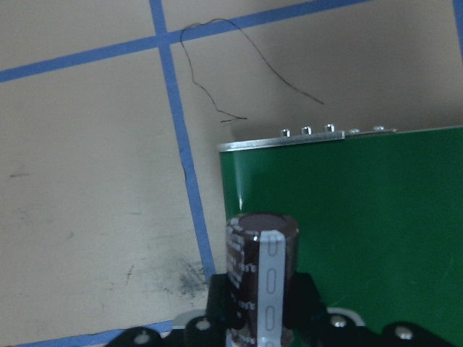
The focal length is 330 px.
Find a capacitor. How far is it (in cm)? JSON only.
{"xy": [261, 238], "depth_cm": 13.3}
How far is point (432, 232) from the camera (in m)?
0.216
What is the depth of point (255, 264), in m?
0.135
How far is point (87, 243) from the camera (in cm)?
29.3
